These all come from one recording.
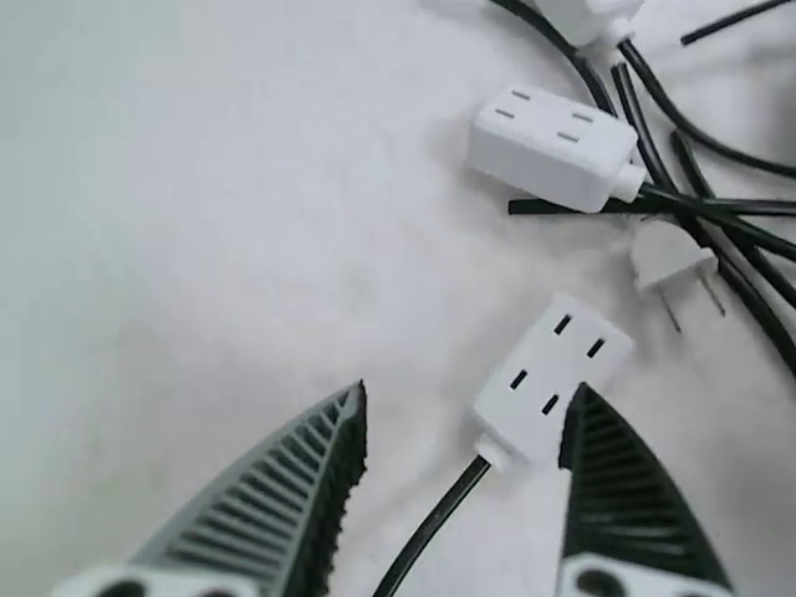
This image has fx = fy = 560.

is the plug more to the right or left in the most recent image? right
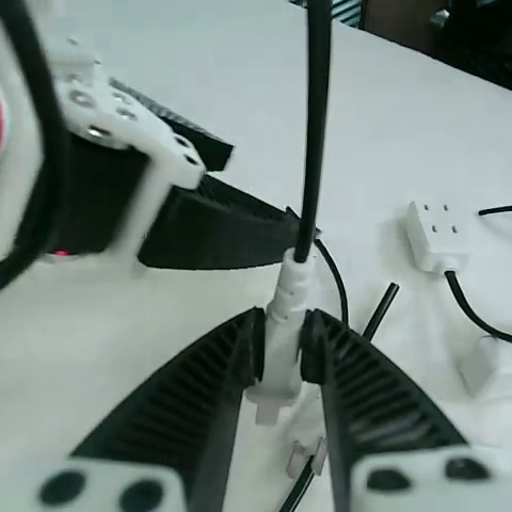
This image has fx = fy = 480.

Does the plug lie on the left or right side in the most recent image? right
